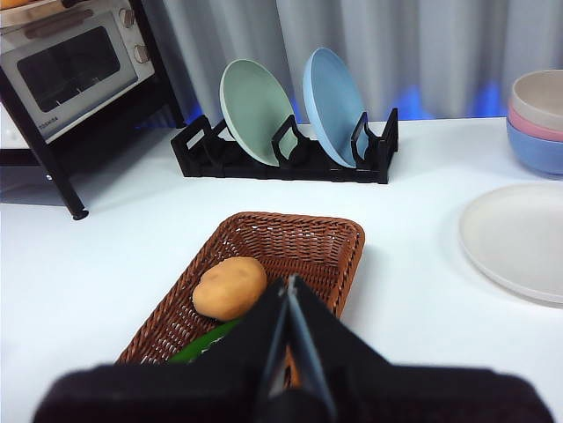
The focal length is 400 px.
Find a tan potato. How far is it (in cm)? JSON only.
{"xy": [230, 288], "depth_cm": 41.4}
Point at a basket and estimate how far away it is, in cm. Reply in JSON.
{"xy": [319, 248], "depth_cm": 49.4}
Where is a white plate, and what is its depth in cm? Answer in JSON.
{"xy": [511, 228], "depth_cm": 49.8}
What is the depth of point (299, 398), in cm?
8.9
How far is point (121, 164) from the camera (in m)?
0.859
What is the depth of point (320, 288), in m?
0.469
